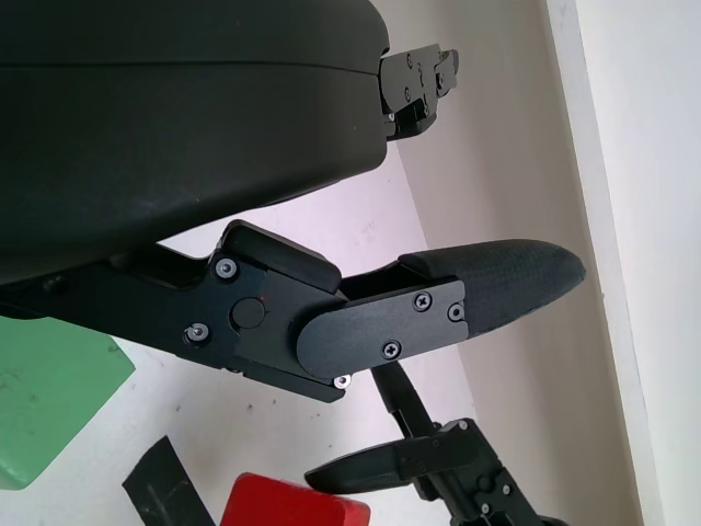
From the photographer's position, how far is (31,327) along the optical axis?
11.7 cm

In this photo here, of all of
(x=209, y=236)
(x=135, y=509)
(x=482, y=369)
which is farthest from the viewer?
(x=482, y=369)

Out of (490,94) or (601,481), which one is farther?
(601,481)

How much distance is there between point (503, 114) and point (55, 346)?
22.39 inches

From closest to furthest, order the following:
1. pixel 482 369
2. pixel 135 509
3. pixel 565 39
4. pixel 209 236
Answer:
pixel 135 509 → pixel 209 236 → pixel 565 39 → pixel 482 369

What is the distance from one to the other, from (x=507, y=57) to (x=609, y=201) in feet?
0.767

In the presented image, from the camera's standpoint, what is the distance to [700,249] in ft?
1.875

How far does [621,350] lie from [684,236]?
0.189 meters

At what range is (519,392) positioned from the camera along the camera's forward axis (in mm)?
721

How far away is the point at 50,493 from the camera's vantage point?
16.3 cm

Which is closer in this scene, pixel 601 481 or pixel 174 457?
pixel 174 457

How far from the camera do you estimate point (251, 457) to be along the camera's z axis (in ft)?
0.873

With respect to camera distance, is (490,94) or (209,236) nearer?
(209,236)

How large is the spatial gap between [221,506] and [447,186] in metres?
0.499

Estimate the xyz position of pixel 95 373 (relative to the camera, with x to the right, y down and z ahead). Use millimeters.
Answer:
(-78, 35, 131)

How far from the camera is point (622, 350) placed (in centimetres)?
64.5

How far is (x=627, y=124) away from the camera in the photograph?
532 millimetres

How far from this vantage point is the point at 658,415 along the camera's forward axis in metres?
0.676

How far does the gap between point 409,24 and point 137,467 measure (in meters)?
0.557

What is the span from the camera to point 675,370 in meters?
0.642

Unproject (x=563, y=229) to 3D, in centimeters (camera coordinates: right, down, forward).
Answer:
(30.0, -4.1, 60.2)

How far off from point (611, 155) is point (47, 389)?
626mm

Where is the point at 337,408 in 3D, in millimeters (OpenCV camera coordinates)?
(-10, 128, 368)
